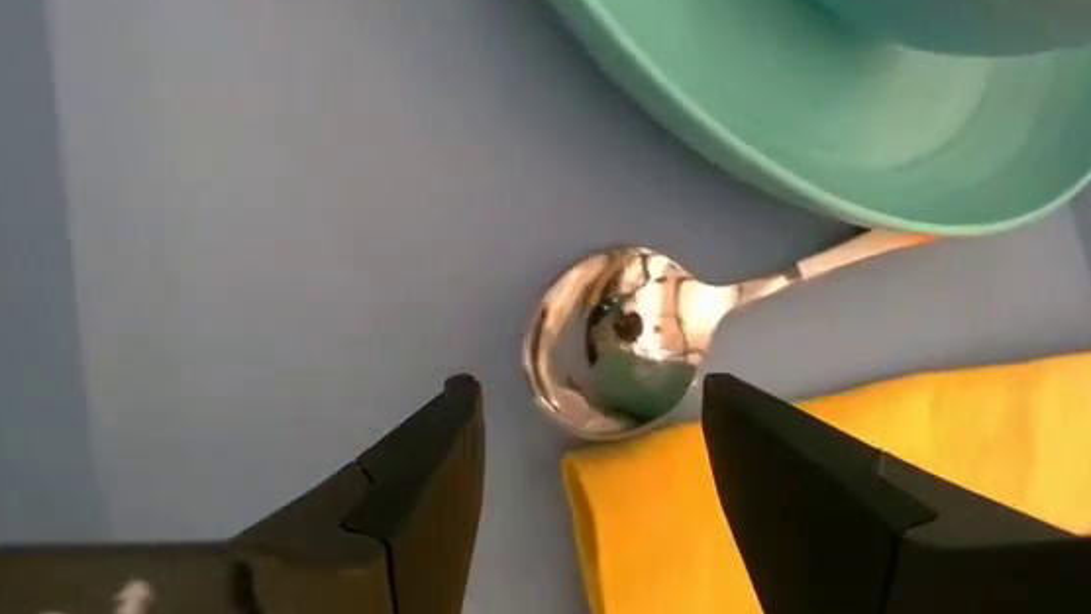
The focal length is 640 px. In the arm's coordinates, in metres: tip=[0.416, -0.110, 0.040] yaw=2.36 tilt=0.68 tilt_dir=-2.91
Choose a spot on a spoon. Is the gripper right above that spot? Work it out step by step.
Spoon: at (623, 336)
Spot straight below the gripper: (505, 403)
Offset right in the picture: about 0.023 m
Offset up in the picture: about 0.014 m
Picture right, in the arm's axes = (cos(yaw), sin(yaw)) = (cos(2.36), sin(2.36)) = (-0.710, 0.704)
Picture up, in the arm's axes = (-sin(yaw), cos(yaw)) = (-0.704, -0.710)
Move = offset right * picture right + offset up * picture up = 0.023 * (-0.710, 0.704) + 0.014 * (-0.704, -0.710) = (-0.026, 0.006) m
New position = tip + move = (0.416, -0.110) + (-0.026, 0.006) = (0.390, -0.104) m
Length of the move = sqrt((-0.026)^2 + 0.006^2) = 0.027 m
Lined up (within 0.02 m)? 0.027 >= 0.02, so no
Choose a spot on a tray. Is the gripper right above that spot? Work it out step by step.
Tray: at (195, 220)
Spot straight below the gripper: (505, 403)
Offset right in the picture: about -0.067 m
Offset up in the picture: about 0.035 m
Picture right, in the arm's axes = (cos(yaw), sin(yaw)) = (cos(2.36), sin(2.36)) = (-0.710, 0.704)
Picture up, in the arm's axes = (-sin(yaw), cos(yaw)) = (-0.704, -0.710)
Move = offset right * picture right + offset up * picture up = -0.067 * (-0.710, 0.704) + 0.035 * (-0.704, -0.710) = (0.023, -0.072) m
New position = tip + move = (0.416, -0.110) + (0.023, -0.072) = (0.439, -0.182) m
Length of the move = sqrt(0.023^2 + (-0.072)^2) = 0.076 m
Lined up (within 0.02 m)? 0.076 >= 0.02, so no
